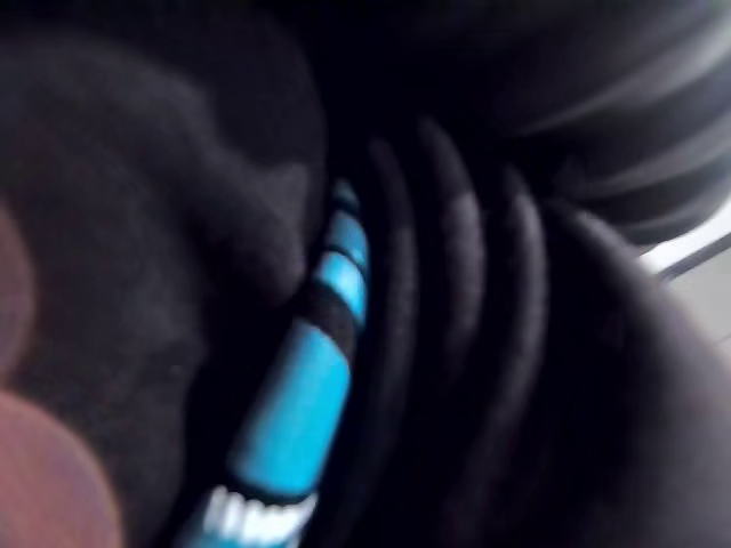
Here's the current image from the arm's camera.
Is the black cloth located at (x=137, y=227) out past 3 inches from the camera? Write 1 for yes and 0 for no.
0
How far does the camera sit from point (x=192, y=74)?
It's 1.6 inches away.
Give me the range from the camera to point (x=576, y=18).
The camera is 1.7 inches from point (x=576, y=18).
